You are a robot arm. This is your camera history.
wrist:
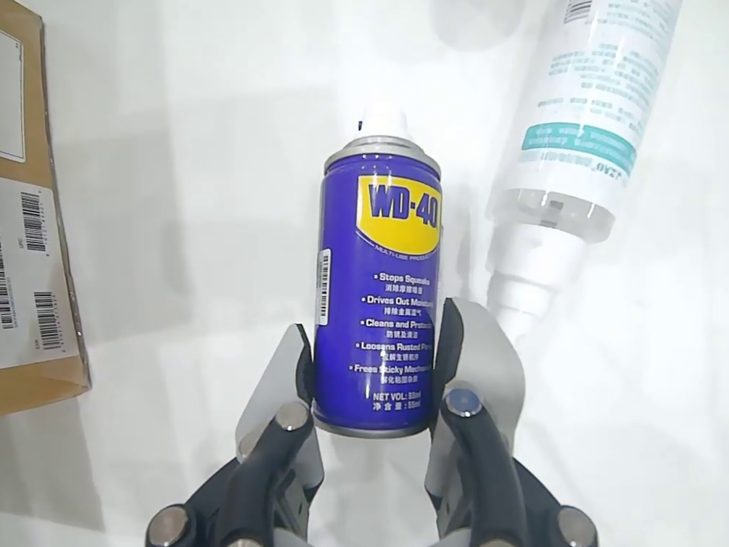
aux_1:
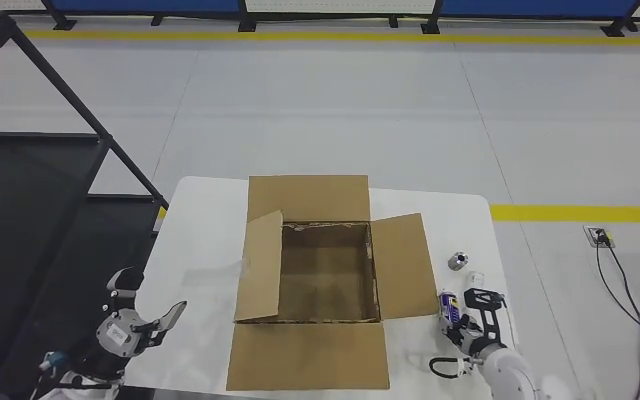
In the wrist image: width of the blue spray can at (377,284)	3.9 cm
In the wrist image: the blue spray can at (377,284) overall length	9.0 cm
